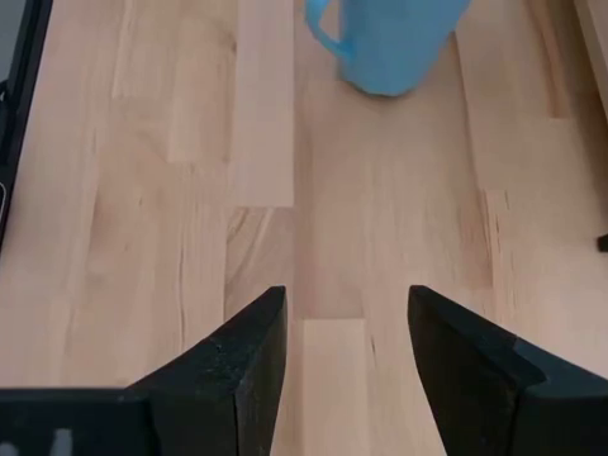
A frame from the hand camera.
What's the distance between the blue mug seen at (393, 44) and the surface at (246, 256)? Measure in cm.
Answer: approx. 16.9 cm
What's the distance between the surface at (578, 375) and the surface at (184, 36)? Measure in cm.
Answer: approx. 35.6 cm
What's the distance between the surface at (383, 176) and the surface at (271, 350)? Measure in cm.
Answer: approx. 24.2 cm
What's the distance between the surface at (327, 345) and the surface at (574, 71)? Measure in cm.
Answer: approx. 31.1 cm
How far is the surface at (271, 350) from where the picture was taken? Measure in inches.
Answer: approx. 3.2 in
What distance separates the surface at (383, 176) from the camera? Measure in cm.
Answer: approx. 30.5 cm
